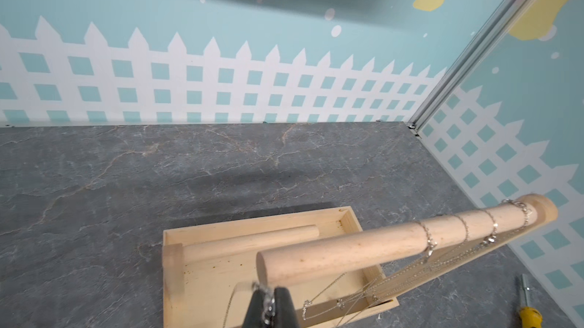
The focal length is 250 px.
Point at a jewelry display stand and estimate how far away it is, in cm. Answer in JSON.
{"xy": [311, 252], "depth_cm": 12.3}
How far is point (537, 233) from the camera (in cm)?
53.7
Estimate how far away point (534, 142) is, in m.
0.533
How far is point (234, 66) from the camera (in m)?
0.483
